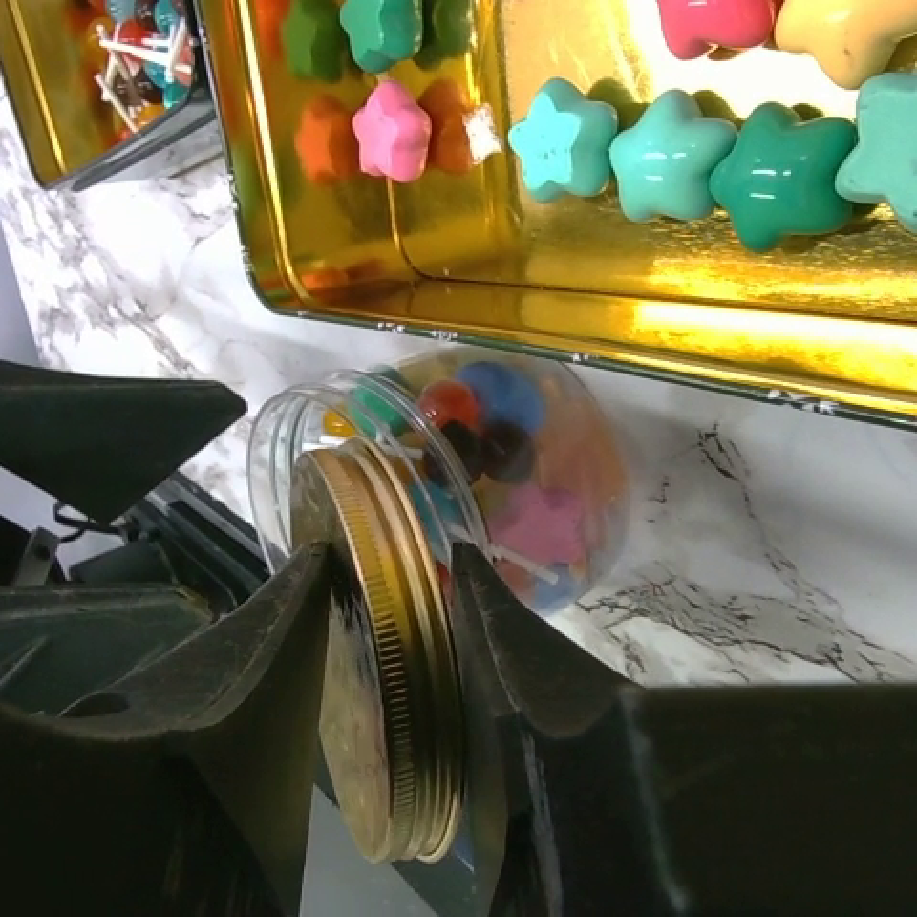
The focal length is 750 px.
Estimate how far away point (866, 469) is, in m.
0.142
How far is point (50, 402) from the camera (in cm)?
22.2
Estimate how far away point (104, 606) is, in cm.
16.9
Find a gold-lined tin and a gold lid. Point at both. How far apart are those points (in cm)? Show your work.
Gold-lined tin: pixel (872, 323), depth ≈ 13.1 cm
Gold lid: pixel (392, 715), depth ≈ 12.5 cm
Gap across the image ≈ 10.7 cm
Depth gap = 13.1 - 12.5 = 0.6 cm
Total distance = sqrt(gap across the image^2 + depth gap^2) = sqrt(10.7^2 + 0.6^2) = 10.7 cm
